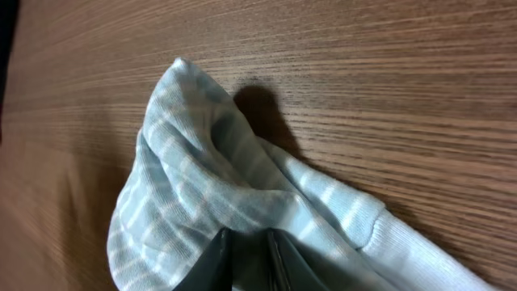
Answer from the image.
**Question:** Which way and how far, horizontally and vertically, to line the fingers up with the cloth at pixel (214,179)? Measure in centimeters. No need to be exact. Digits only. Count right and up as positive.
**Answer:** [-1, +2]

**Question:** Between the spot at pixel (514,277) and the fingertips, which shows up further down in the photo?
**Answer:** the spot at pixel (514,277)

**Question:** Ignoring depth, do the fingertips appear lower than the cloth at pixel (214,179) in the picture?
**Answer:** yes

